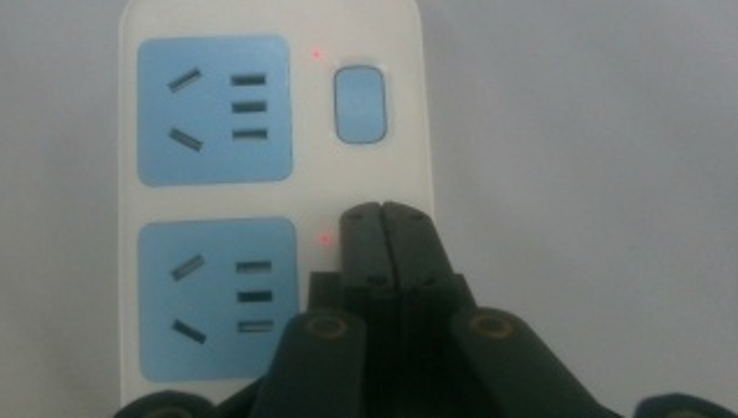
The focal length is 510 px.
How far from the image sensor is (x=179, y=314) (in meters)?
0.106

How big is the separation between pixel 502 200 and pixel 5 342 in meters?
0.142

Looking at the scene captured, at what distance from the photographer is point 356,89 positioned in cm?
11.5

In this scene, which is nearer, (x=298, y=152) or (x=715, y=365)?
(x=298, y=152)

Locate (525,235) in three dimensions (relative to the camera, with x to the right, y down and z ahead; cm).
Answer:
(4.4, 0.8, 14.6)

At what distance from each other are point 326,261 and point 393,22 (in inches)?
2.27

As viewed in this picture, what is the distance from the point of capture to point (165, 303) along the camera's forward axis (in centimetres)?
10.6

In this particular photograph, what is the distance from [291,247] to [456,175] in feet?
0.189

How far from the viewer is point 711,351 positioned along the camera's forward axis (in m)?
0.148

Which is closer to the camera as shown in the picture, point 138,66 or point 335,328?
point 335,328

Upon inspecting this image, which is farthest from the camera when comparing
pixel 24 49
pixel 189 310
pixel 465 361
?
pixel 24 49

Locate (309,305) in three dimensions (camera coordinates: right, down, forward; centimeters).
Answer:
(-1.0, 1.6, 8.3)

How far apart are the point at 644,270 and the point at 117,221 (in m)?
0.149

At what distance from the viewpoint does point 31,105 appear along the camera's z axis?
13.6 cm

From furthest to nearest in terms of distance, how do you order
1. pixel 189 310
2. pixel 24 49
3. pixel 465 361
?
pixel 24 49
pixel 189 310
pixel 465 361

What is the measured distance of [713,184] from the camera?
0.500ft

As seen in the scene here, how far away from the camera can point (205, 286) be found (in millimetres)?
107

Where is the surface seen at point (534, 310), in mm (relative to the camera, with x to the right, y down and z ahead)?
(46, 28, 144)

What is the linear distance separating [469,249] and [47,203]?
0.118 meters

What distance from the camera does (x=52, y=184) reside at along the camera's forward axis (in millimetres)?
134

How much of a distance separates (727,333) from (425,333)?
4.63 inches

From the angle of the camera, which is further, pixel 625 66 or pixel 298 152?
pixel 625 66

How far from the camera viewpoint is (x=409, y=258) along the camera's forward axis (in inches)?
3.21
